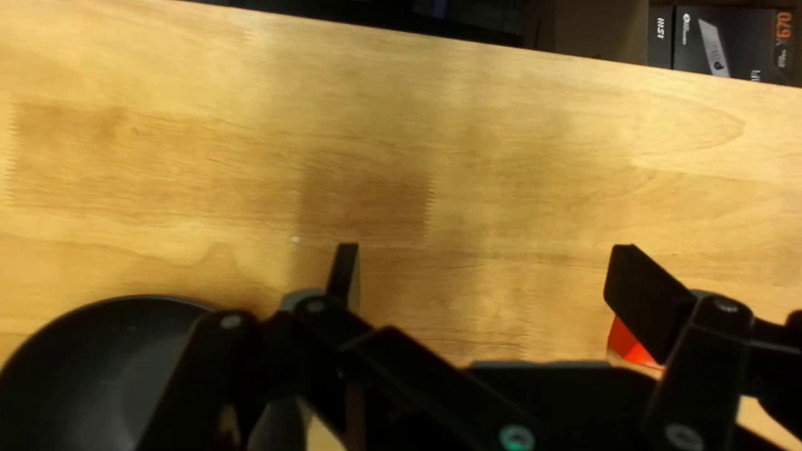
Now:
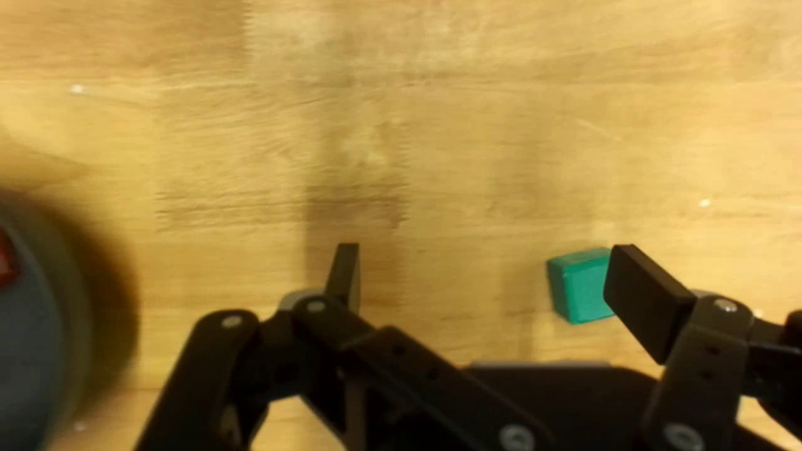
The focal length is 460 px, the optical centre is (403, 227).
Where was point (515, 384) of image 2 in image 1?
on the gripper
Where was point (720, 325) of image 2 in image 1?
on the gripper
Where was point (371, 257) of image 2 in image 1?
hidden
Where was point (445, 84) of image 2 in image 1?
[572, 269]
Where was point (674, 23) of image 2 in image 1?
[745, 243]
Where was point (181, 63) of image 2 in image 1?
[378, 231]
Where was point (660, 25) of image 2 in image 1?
[734, 244]
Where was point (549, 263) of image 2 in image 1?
hidden
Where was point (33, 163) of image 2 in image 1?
[252, 293]
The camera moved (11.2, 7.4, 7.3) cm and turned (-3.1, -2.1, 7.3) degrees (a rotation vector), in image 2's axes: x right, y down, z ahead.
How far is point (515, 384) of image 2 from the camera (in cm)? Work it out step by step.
In image 1: it moves with the camera, so can't triangulate
Depth ≈ 9.0 cm
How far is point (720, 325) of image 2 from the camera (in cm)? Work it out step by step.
In image 1: it moves with the camera, so can't triangulate
Depth ≈ 10.8 cm
